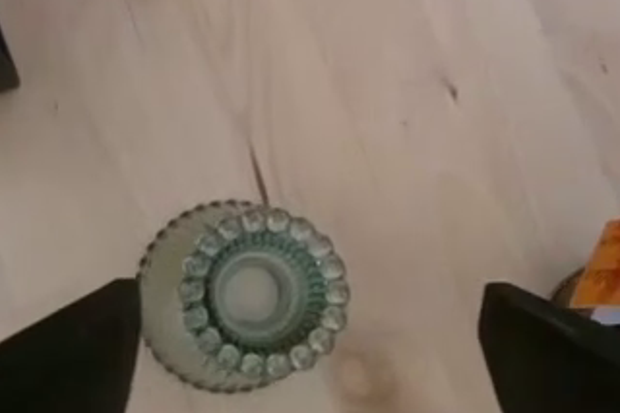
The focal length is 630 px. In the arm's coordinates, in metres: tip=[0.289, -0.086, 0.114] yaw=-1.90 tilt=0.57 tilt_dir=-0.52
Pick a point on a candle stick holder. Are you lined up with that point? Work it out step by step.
Candle stick holder: pixel (245, 293)
Going straight down, the gripper lands at: (274, 314)
Gap right in the image ≈ -0.007 m
Gap up in the image ≈ 0.005 m
Image right, in the arm's axes = (cos(yaw), sin(yaw)) = (cos(-1.90), sin(-1.90)) = (-0.323, -0.946)
Image up, in the arm's axes = (-sin(yaw), cos(yaw)) = (0.946, -0.323)
Move = gap right · image right + gap up · image up = -0.007 · (-0.323, -0.946) + 0.005 · (0.946, -0.323) = (0.007, 0.005) m
Goal = tip + move = (0.289, -0.086) + (0.007, 0.005) = (0.296, -0.081) m
Length of the move = √(0.007² + 0.005²) = 0.009 m
Lined up (within 0.02 m)? 0.009 < 0.02, so yes
